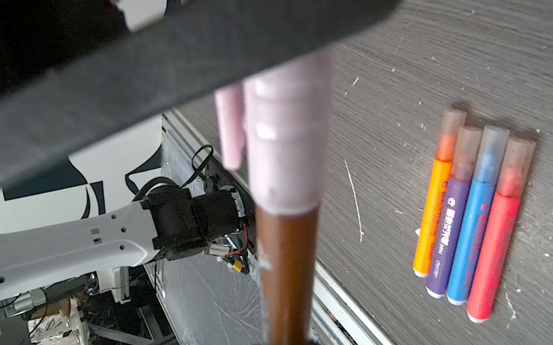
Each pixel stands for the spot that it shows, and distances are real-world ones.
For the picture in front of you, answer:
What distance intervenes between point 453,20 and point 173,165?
62.2 cm

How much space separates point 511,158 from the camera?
23.1 centimetres

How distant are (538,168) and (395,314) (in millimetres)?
187

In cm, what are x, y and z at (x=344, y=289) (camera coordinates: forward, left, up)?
(41.1, -7.5, -12.1)

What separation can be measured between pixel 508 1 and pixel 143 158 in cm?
72.6

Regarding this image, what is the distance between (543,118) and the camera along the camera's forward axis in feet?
0.73

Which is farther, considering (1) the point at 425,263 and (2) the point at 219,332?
(2) the point at 219,332

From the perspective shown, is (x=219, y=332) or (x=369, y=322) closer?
(x=369, y=322)

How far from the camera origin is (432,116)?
28.3 centimetres

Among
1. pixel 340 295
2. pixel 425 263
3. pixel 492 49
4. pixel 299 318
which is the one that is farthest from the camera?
pixel 340 295

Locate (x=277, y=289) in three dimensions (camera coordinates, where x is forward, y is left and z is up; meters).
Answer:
(0.072, 0.000, -0.021)

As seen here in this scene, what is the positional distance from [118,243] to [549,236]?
1.302 feet

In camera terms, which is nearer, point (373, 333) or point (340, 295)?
point (373, 333)

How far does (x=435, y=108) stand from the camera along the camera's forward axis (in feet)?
0.92

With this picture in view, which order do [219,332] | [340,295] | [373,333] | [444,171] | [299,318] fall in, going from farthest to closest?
[219,332] → [340,295] → [373,333] → [444,171] → [299,318]

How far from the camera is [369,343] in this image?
0.39 metres

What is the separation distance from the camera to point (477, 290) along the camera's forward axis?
0.27 m

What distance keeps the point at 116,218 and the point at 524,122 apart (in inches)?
15.80

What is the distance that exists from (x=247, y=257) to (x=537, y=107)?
1.324 feet

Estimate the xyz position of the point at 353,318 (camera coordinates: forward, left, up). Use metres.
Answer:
(0.404, -0.084, -0.149)

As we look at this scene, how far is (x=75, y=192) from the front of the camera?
0.75 m

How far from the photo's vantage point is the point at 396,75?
301mm

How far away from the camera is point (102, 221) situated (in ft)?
1.36
